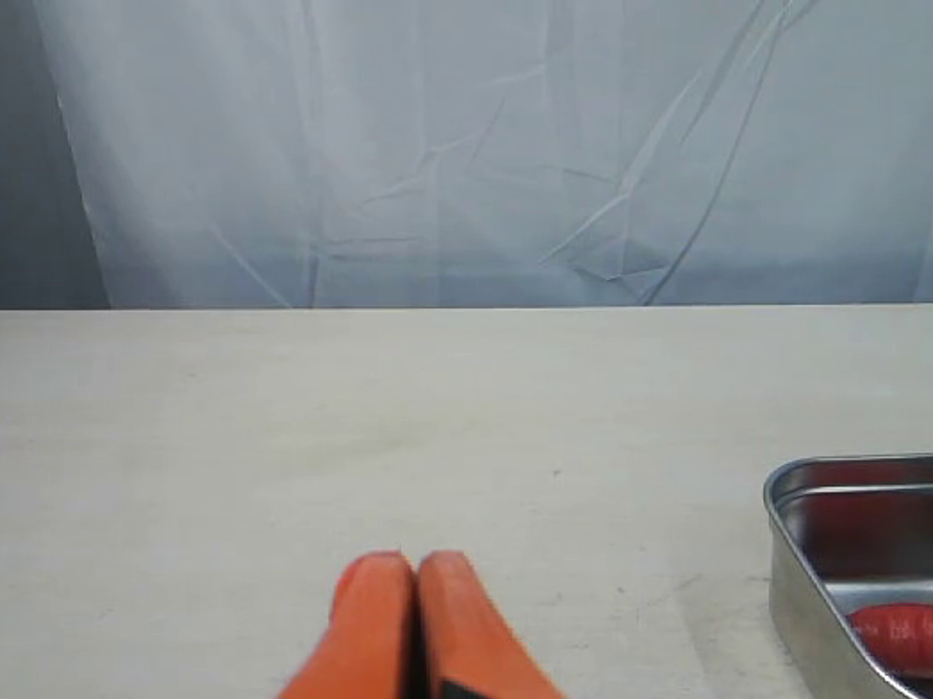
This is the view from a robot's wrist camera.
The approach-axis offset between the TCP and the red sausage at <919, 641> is 189 millimetres.
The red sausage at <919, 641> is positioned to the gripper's right.
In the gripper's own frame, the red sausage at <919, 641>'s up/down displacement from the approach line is 142 millimetres down.
